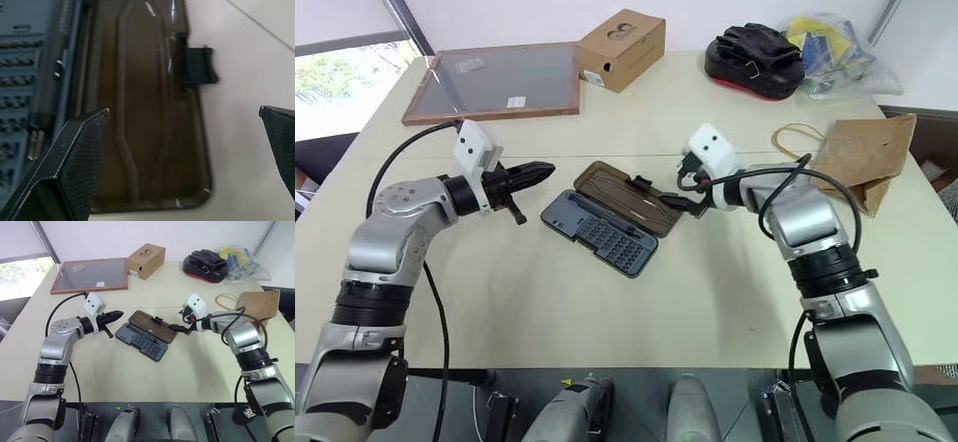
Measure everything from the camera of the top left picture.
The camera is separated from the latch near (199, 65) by 169 mm.
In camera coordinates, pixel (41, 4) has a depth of 187 mm.
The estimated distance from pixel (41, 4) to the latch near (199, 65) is 143 mm.
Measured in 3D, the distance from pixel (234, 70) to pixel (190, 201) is 103 mm.
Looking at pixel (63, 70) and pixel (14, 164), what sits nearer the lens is pixel (14, 164).
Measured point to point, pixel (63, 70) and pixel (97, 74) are 24 mm apart.
